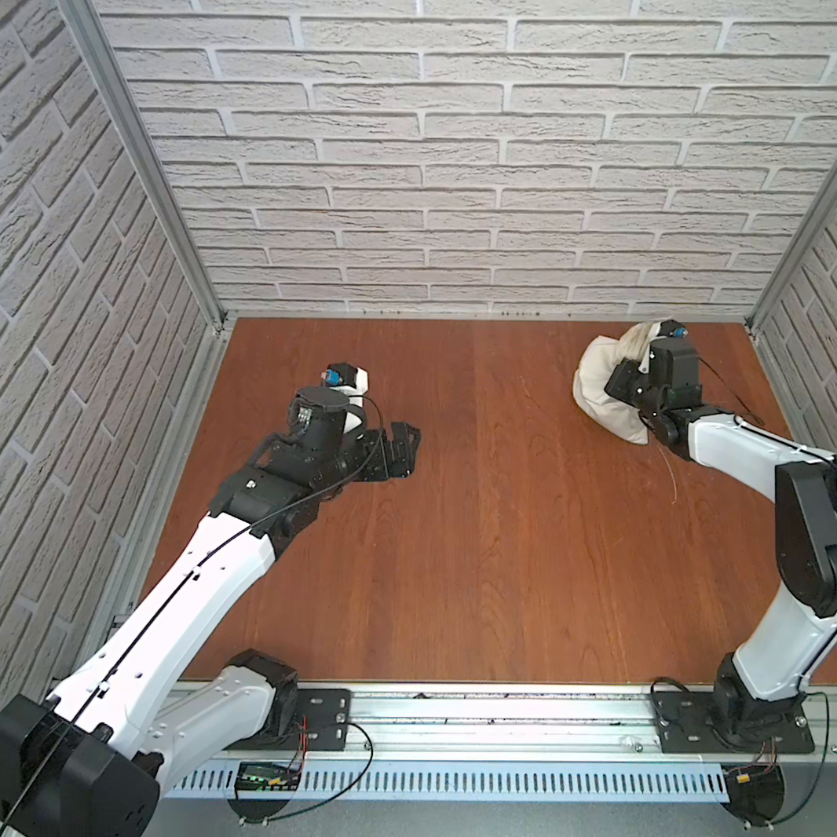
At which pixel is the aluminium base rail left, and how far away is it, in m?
(157, 480), 1.037 m
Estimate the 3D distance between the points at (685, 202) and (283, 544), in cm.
91.0
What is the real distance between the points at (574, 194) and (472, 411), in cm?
44.3
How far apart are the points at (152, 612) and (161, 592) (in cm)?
1.8
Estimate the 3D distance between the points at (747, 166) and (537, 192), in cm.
37.0
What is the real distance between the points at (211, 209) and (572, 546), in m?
0.883
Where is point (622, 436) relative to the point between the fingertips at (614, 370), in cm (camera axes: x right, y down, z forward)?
2.3, 11.8, 3.2
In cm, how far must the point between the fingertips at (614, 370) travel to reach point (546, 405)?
15.8
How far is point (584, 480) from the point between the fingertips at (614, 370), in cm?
19.9
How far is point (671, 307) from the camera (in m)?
1.234
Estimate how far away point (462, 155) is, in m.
0.979
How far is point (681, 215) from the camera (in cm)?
107.8
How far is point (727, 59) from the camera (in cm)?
86.1
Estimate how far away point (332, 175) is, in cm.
100.6
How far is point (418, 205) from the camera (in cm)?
104.4
